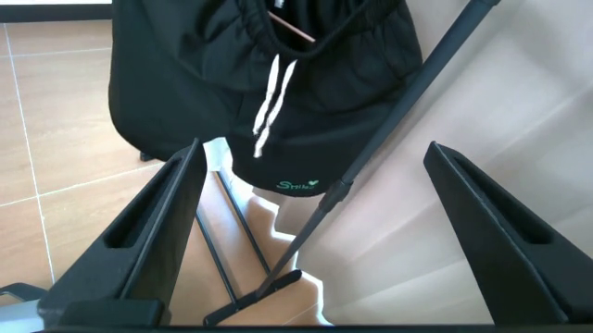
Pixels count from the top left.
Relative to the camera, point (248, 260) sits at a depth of 4.0ft.
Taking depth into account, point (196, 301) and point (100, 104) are 3.3ft apart.
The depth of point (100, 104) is 4.5ft.
